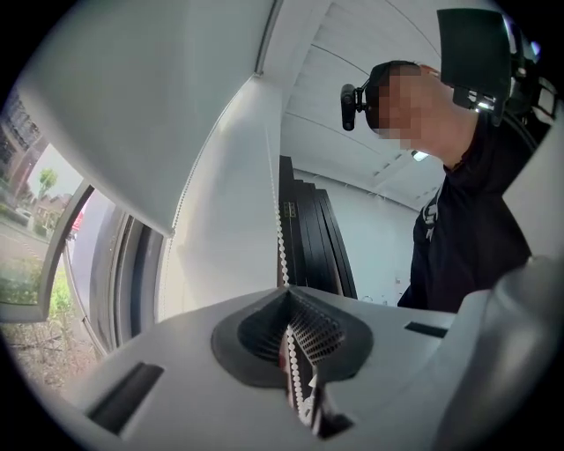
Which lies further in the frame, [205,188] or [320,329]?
[205,188]

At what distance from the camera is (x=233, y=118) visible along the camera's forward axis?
0.40 m

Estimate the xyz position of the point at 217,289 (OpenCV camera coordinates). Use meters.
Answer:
(-0.127, 0.125, 0.227)

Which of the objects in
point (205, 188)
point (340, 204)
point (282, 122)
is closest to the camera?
point (205, 188)

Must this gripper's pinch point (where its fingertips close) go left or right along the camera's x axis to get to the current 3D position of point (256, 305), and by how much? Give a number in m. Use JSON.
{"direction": "left", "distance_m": 0.024}

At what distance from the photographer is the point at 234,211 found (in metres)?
0.29

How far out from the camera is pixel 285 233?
377mm

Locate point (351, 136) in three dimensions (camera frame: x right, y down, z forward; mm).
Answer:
(846, -1092, 1369)

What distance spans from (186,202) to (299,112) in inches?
58.62

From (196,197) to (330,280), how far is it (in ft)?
1.71

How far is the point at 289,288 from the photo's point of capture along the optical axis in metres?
0.10

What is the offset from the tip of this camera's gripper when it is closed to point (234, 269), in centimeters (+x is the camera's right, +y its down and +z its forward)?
(-10.4, 3.7, 14.0)

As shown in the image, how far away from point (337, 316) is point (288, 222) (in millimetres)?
335

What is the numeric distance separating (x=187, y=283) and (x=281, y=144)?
1731mm

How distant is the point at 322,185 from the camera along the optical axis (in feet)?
6.24

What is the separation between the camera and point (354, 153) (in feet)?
5.22

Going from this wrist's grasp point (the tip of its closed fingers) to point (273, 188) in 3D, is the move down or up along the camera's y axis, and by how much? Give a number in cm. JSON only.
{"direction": "up", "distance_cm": 15.0}

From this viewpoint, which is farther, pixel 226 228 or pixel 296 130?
pixel 296 130

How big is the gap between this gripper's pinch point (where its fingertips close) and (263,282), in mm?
168

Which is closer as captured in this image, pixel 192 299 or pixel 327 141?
pixel 192 299

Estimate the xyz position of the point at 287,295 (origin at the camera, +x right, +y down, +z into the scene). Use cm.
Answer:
(0.4, 5.6, 9.7)

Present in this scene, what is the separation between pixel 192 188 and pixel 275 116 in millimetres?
465

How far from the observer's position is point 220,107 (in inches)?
14.64

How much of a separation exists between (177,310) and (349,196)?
2.31 meters

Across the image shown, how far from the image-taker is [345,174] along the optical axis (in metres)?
1.96

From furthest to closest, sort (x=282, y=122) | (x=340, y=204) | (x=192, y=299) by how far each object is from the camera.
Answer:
(x=340, y=204) > (x=282, y=122) > (x=192, y=299)

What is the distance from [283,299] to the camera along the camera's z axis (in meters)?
0.09
